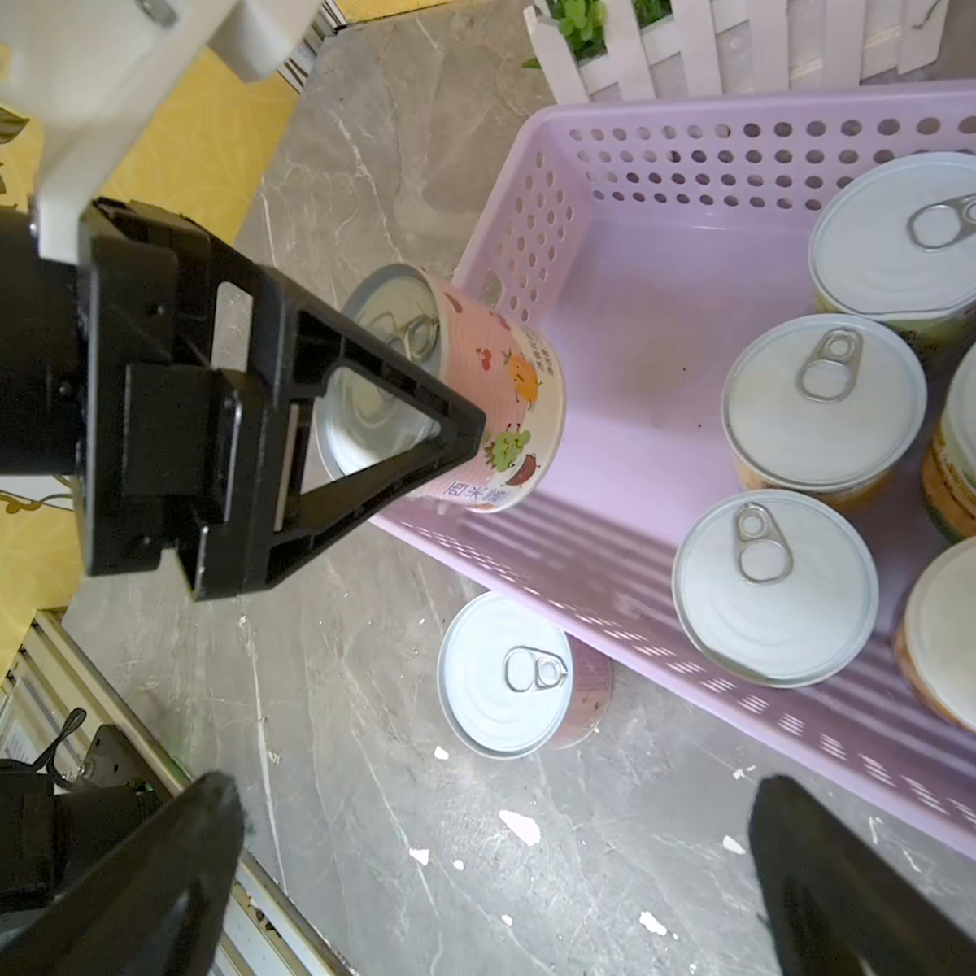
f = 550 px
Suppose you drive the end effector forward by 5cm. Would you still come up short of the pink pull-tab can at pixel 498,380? yes
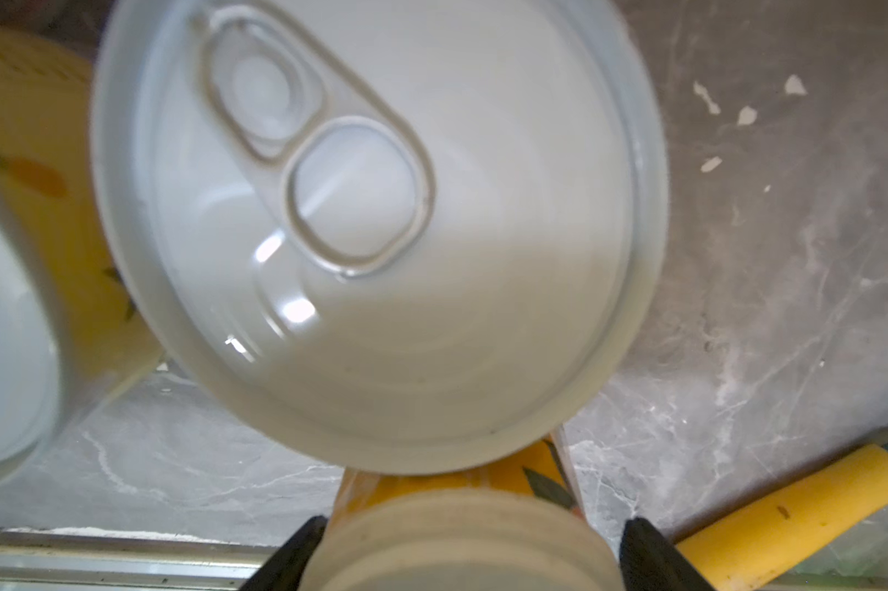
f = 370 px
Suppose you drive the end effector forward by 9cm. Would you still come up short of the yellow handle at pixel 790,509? no
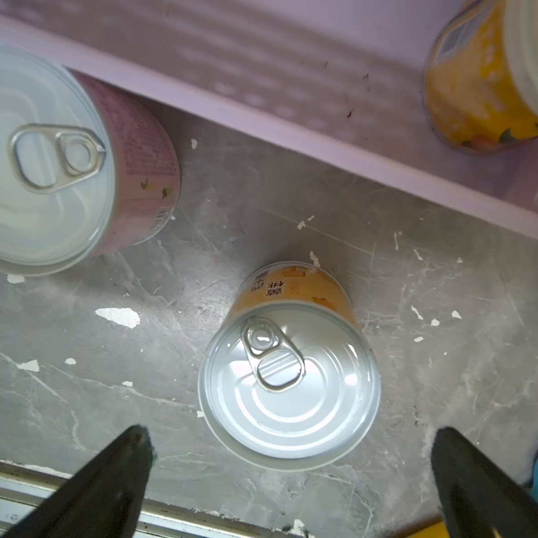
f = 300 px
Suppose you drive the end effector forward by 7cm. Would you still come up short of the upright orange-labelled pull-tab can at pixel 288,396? no
